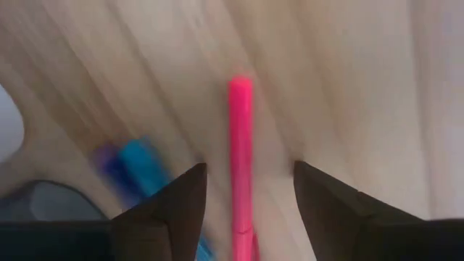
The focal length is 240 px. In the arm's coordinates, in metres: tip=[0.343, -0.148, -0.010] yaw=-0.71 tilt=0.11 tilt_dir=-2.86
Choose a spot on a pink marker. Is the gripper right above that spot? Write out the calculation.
Pink marker: pixel (241, 145)
Spot straight below the gripper: (252, 171)
Offset right in the picture ≈ -0.006 m
Offset up in the picture ≈ 0.016 m
Picture right, in the arm's axes = (cos(yaw), sin(yaw)) = (cos(-0.71), sin(-0.71)) = (0.758, -0.652)
Picture up, in the arm's axes = (-sin(yaw), cos(yaw)) = (0.652, 0.758)
Move = offset right · picture right + offset up · picture up = -0.006 · (0.758, -0.652) + 0.016 · (0.652, 0.758) = (0.006, 0.016) m
Goal = tip + move = (0.343, -0.148) + (0.006, 0.016) = (0.349, -0.132) m
Length of the move = √(0.006² + 0.016²) = 0.017 m
Lined up (within 0.02 m)? 0.017 < 0.02, so yes
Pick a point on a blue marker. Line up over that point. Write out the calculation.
Blue marker: pixel (138, 170)
Spot straight below the gripper: (252, 171)
Offset right in the picture ≈ -0.053 m
Offset up in the picture ≈ 0.002 m
Picture right, in the arm's axes = (cos(yaw), sin(yaw)) = (cos(-0.71), sin(-0.71)) = (0.758, -0.652)
Picture up, in the arm's axes = (-sin(yaw), cos(yaw)) = (0.652, 0.758)
Move = offset right · picture right + offset up · picture up = -0.053 · (0.758, -0.652) + 0.002 · (0.652, 0.758) = (-0.039, 0.036) m
Goal = tip + move = (0.343, -0.148) + (-0.039, 0.036) = (0.304, -0.112) m
Length of the move = √((-0.039)² + 0.036²) = 0.053 m
Lined up already (within 0.02 m)? 0.053 ≥ 0.02, so no
